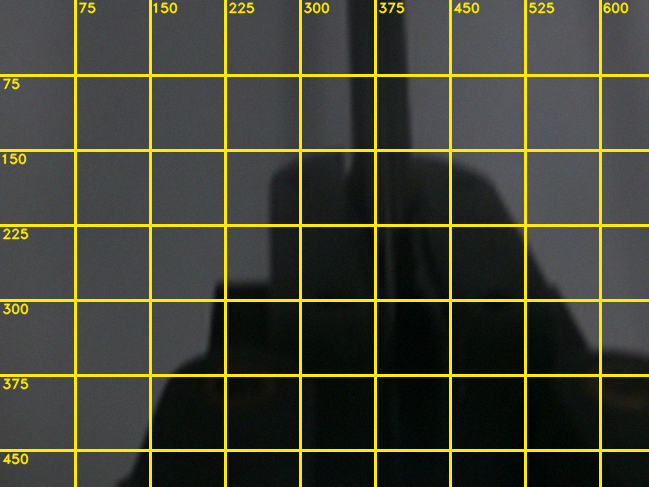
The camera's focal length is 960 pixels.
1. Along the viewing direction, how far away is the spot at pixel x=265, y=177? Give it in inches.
Roughly 6.2 inches.
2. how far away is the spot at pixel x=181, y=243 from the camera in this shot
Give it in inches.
Close to 6.2 inches.
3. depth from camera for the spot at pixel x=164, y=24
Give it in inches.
Close to 6.4 inches.
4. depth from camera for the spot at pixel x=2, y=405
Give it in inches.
About 6.2 inches.
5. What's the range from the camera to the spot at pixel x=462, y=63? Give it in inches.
Roughly 6.1 inches from the viewpoint.
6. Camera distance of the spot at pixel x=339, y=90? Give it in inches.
Depth: 6.2 inches.
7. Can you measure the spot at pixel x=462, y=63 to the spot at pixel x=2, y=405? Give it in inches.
Straight line: 3.7 inches.
